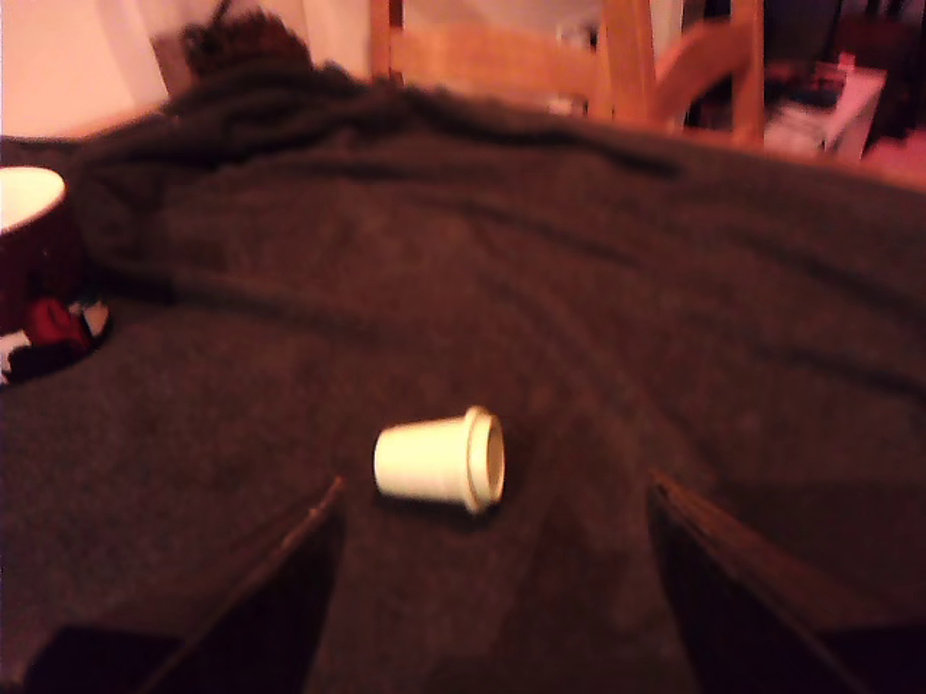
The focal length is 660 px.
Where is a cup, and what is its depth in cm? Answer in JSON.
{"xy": [36, 239], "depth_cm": 29.4}
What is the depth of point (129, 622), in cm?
8.1
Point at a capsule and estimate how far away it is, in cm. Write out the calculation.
Pixel: (440, 460)
Edges: (372, 461), (504, 461)
Apparent span = 504 - 372 = 132 px
Physical span ≈ 4.9 cm
Distance = focal length * physical span / apparent span = 660 * 4.9 / 132 = 24.5 cm
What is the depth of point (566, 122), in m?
0.51
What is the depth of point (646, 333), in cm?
31.8
